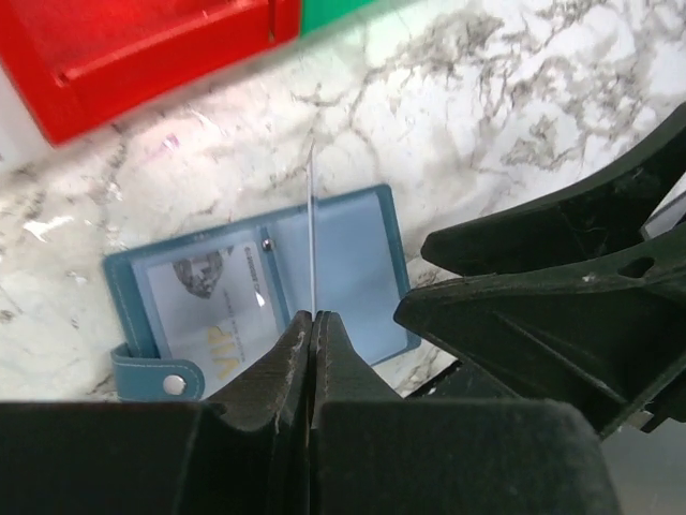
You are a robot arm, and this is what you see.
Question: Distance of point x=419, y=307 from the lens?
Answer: Close to 170 mm.

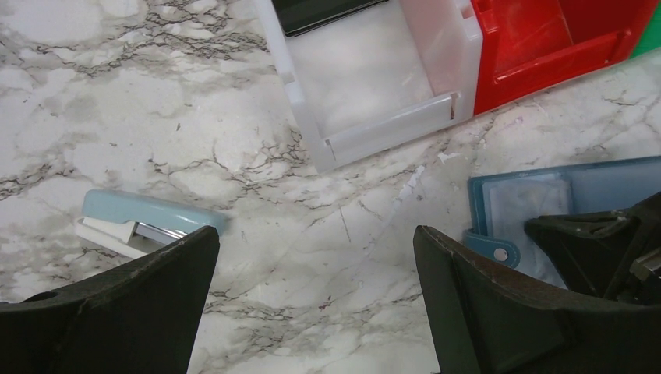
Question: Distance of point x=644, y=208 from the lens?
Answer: Close to 152 mm.

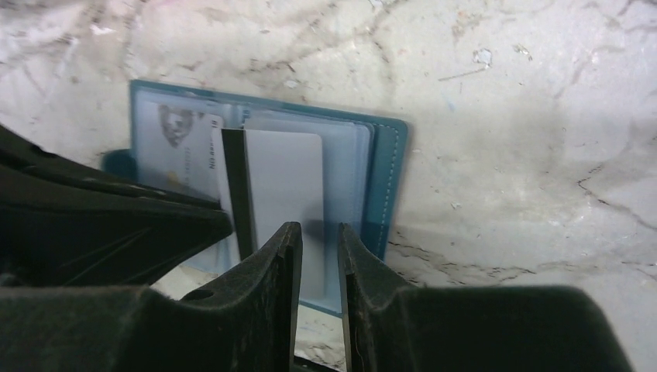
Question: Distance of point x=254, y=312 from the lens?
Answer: Close to 65 mm.

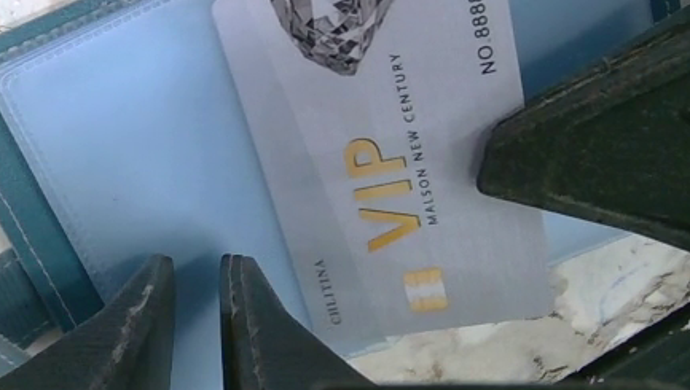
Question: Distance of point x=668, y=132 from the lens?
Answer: Close to 128 mm.

